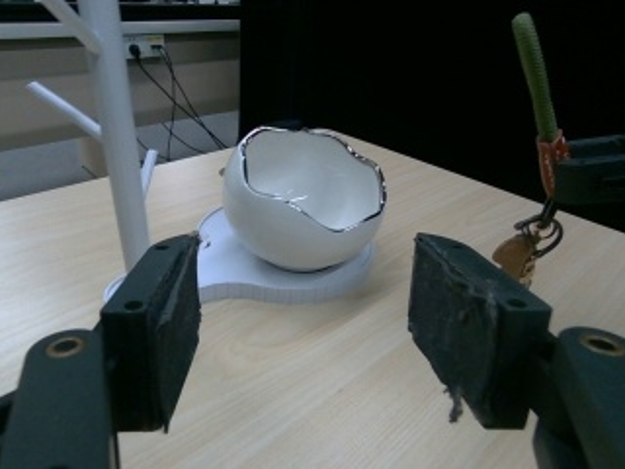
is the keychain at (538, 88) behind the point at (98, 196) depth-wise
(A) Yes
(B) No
B
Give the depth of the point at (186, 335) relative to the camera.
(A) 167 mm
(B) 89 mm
B
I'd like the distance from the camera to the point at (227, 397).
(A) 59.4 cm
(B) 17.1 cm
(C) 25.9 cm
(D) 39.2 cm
C
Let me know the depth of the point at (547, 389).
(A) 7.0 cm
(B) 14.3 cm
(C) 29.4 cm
A
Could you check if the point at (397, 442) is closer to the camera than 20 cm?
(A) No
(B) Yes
A
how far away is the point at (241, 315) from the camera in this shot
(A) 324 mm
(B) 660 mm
A
